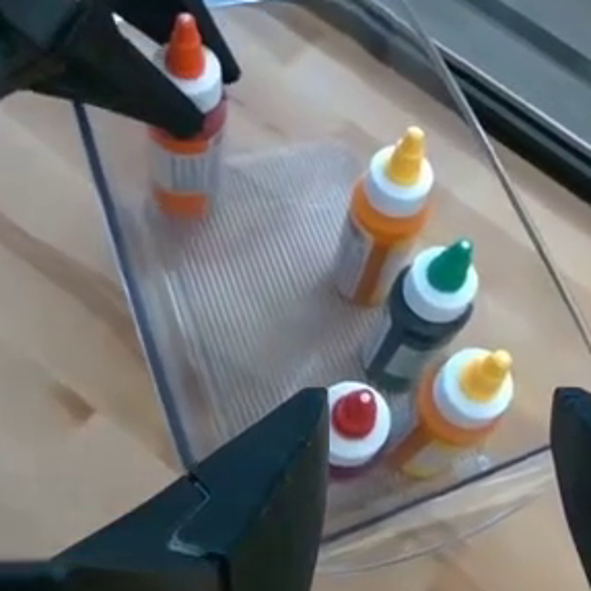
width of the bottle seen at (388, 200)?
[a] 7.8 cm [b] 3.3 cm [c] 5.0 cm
b

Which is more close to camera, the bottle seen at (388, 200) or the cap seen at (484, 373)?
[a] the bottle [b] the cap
b

